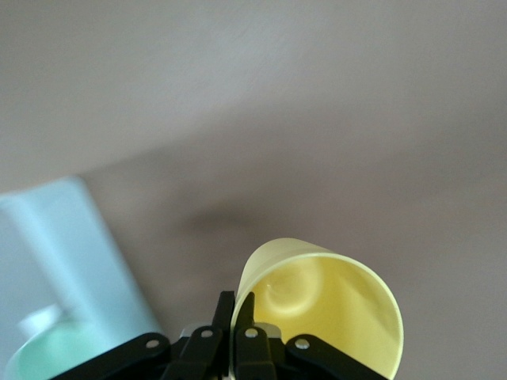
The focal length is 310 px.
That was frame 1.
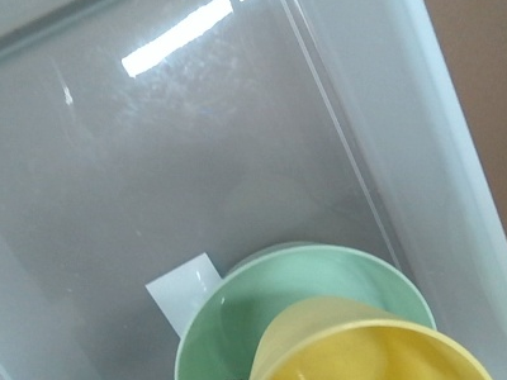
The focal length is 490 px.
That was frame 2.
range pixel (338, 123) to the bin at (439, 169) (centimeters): 5.9
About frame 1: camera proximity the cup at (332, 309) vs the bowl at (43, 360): cup
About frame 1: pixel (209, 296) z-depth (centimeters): 36.5
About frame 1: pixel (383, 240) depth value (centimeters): 36.7
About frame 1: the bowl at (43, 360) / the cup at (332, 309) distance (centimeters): 28.3
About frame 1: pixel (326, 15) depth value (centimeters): 29.1
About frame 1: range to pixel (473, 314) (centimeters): 41.5
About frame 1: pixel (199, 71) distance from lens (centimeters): 29.3
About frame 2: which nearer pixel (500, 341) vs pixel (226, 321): pixel (226, 321)
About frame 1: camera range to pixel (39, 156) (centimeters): 30.0
